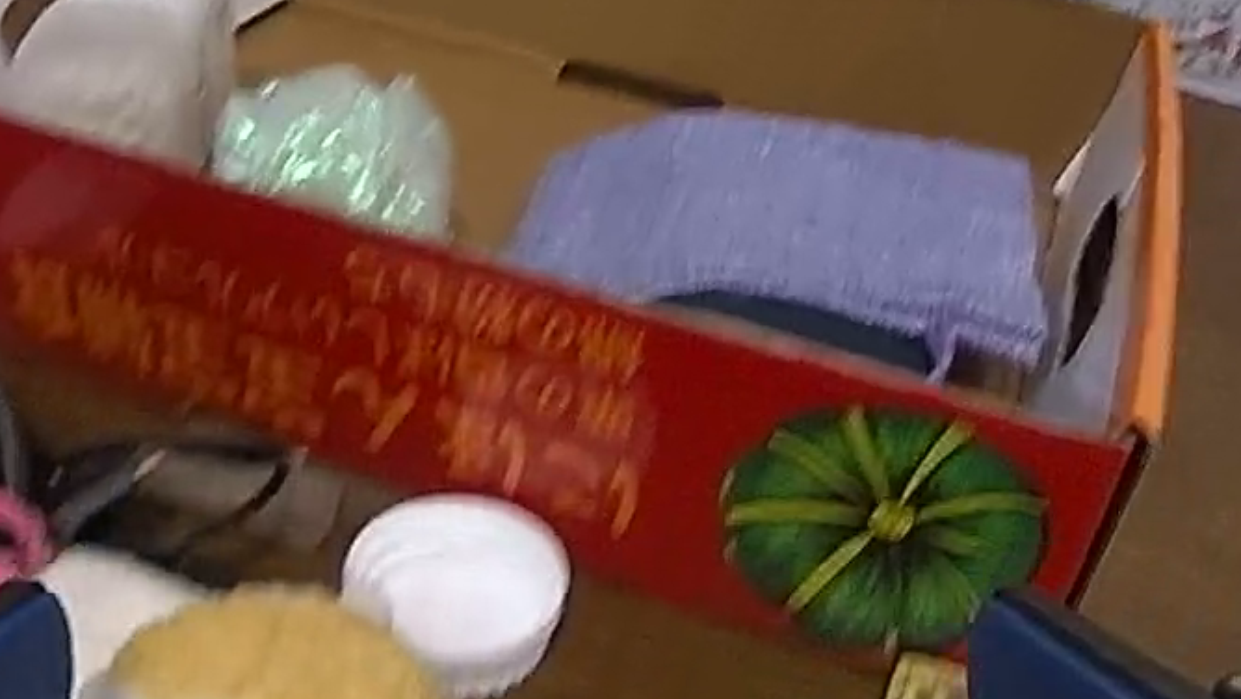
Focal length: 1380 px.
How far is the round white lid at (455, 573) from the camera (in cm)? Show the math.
True size ~ 4.1 cm
Endpoints: (386, 509), (543, 655)
Size in the image = sqrt((543 - 386)**2 + (655 - 509)**2) = 214 px
Depth = focal length * true size / size in the image = 1380 * 4.1 / 214 = 26.4 cm
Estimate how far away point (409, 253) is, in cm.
24.7
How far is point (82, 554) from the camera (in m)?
0.250
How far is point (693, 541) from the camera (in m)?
0.255
